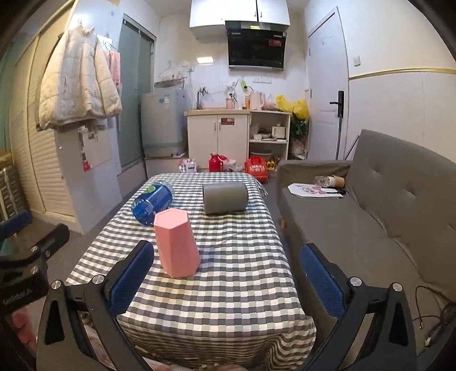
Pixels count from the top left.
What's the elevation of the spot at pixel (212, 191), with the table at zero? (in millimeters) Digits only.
58
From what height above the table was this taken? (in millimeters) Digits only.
223
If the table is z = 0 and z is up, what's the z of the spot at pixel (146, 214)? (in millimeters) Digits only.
29
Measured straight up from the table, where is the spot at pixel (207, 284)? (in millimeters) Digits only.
0
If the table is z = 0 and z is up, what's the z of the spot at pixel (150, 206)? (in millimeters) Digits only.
50
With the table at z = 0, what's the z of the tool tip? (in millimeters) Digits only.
135
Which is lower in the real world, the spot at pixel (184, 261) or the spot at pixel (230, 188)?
spot at pixel (184, 261)
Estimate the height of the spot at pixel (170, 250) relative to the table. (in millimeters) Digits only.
57
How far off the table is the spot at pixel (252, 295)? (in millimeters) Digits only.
0
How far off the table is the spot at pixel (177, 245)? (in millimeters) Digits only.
64
